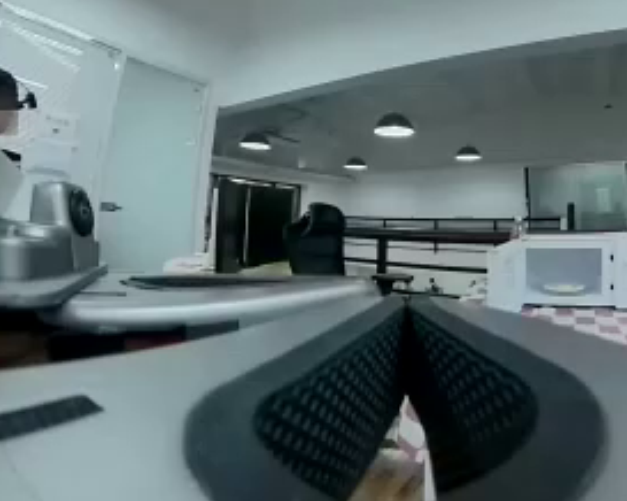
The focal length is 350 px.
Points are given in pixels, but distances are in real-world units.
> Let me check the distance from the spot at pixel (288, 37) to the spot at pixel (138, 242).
roughly 2.39 metres
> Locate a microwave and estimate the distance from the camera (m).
(577, 267), 1.09 metres
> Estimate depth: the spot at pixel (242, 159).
roughly 6.46 metres
